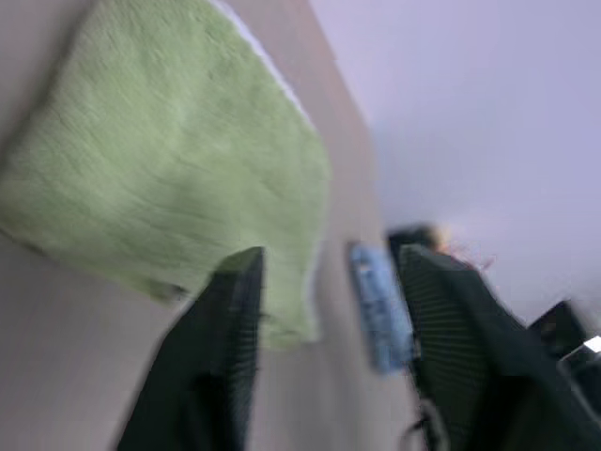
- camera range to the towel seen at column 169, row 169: 0.147 m
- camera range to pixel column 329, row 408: 0.270 m
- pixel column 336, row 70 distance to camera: 0.681 m
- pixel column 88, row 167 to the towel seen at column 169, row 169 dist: 0.034 m
